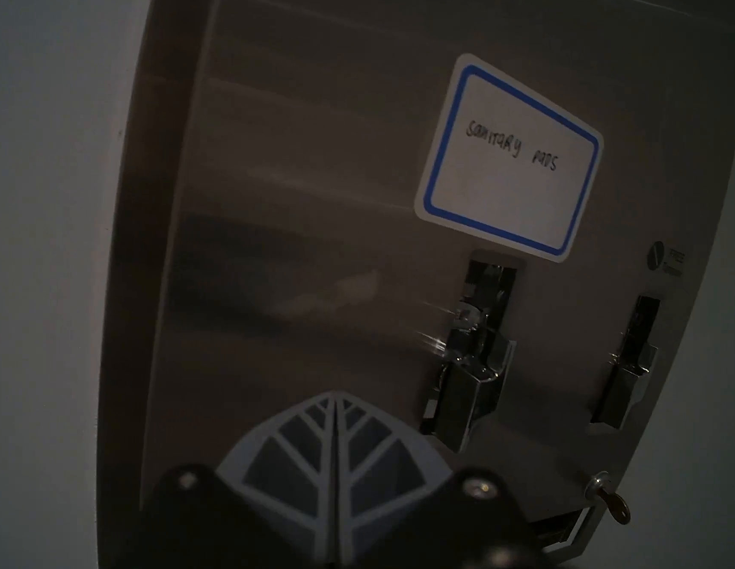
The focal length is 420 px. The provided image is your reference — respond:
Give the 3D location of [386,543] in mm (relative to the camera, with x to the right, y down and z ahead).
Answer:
(4, 42, 64)

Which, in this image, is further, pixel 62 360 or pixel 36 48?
pixel 62 360

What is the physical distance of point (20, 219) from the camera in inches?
5.06

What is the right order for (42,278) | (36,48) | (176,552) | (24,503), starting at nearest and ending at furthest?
(176,552) < (36,48) < (42,278) < (24,503)

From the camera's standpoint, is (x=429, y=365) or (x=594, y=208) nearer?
(x=429, y=365)

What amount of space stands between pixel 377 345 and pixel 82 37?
16.2 centimetres

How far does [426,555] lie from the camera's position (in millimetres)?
62

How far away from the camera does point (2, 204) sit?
0.12m

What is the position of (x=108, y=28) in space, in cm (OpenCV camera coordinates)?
(-8.9, -9.0, 12.6)

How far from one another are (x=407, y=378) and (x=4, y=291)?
0.17m

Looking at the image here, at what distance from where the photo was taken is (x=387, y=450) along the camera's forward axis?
0.09 meters

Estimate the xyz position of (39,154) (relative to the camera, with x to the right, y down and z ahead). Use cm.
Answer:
(-11.4, -4.6, 12.6)

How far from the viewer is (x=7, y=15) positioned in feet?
0.35

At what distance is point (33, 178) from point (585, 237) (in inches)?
9.69

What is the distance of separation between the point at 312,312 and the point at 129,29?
124 millimetres

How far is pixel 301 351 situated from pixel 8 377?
0.400 ft

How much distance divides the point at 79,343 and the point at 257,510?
0.12 meters

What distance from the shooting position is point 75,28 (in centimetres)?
12.0

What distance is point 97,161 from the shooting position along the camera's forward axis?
13.6 centimetres

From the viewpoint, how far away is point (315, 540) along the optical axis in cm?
6.9

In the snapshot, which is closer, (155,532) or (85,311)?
(155,532)

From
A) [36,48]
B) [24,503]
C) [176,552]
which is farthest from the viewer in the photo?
[24,503]

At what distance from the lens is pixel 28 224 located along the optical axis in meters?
0.13
